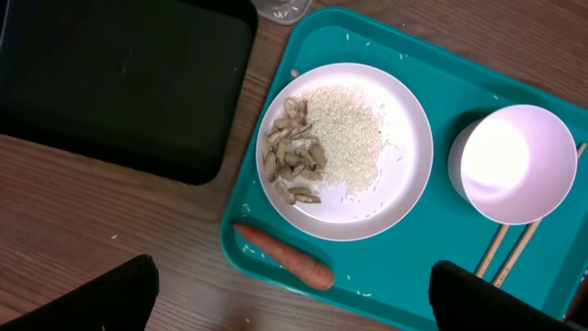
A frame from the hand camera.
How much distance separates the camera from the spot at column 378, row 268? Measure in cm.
around 34.8 cm
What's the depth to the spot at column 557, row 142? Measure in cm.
around 30.2 cm
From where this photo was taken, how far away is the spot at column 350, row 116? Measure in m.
around 0.319 m
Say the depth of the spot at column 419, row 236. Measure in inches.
around 13.6 in
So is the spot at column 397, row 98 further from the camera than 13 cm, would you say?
yes
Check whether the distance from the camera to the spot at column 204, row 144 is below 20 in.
yes
